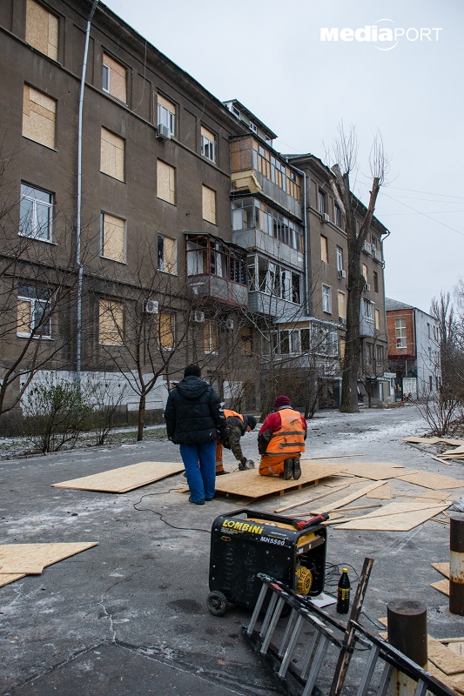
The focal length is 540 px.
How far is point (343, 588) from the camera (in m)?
3.691
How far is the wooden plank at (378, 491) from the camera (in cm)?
764.5
